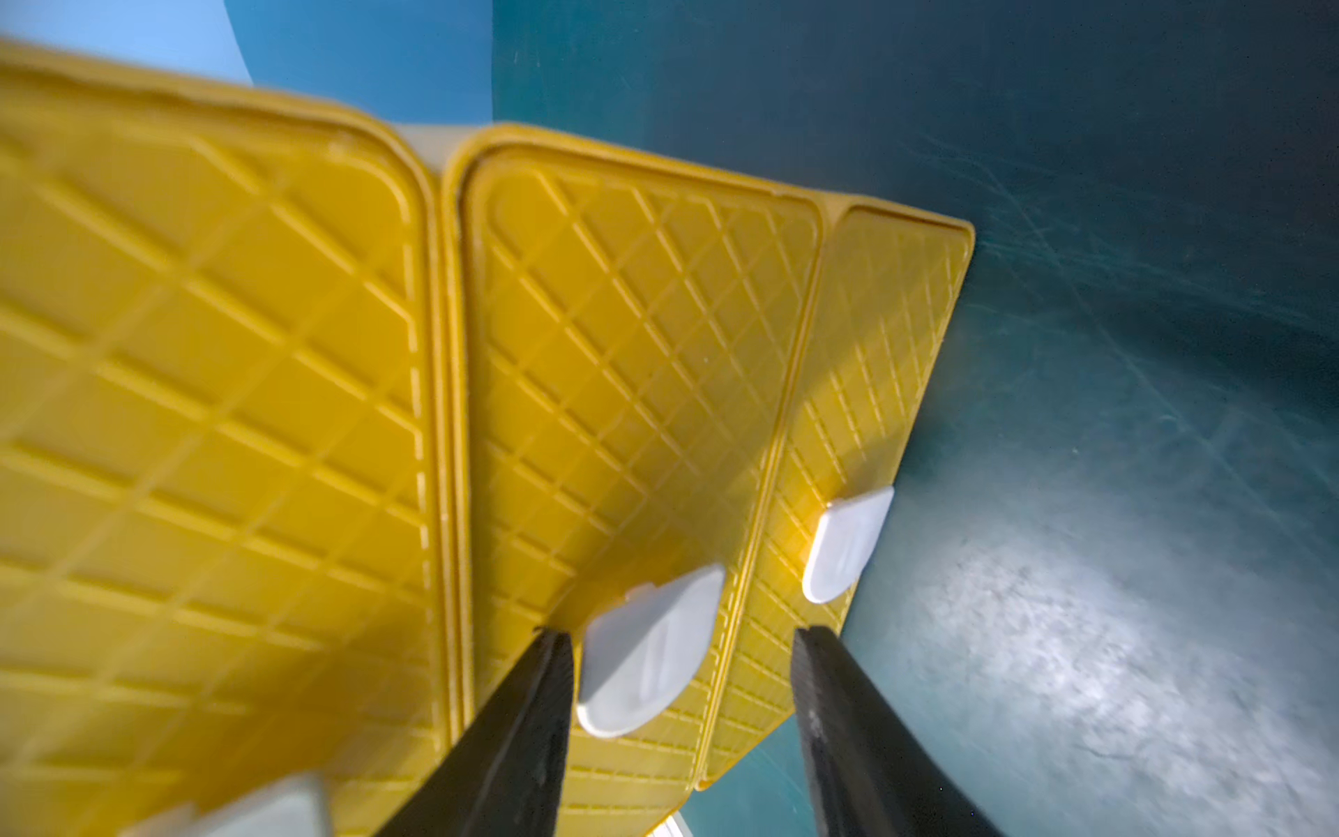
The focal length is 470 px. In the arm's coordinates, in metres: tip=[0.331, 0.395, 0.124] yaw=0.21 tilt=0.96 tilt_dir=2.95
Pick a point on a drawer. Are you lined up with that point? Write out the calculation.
Drawer: at (216, 434)
Spot straight below the gripper: (946, 532)
Gap right in the image ≈ -0.007 m
Gap up in the image ≈ 0.053 m
Image right, in the arm's axes = (cos(yaw), sin(yaw)) = (cos(0.21), sin(0.21)) = (0.978, 0.208)
Image up, in the arm's axes = (-sin(yaw), cos(yaw)) = (-0.208, 0.978)
Move = gap right × image right + gap up × image up = -0.007 × (0.978, 0.208) + 0.053 × (-0.208, 0.978) = (-0.018, 0.050) m
Target = tip + move = (0.331, 0.395) + (-0.018, 0.050) = (0.313, 0.445) m
Distance to move = √((-0.018)² + 0.050²) = 0.053 m
Lined up (within 0.02 m)? 0.053 ≥ 0.02, so no
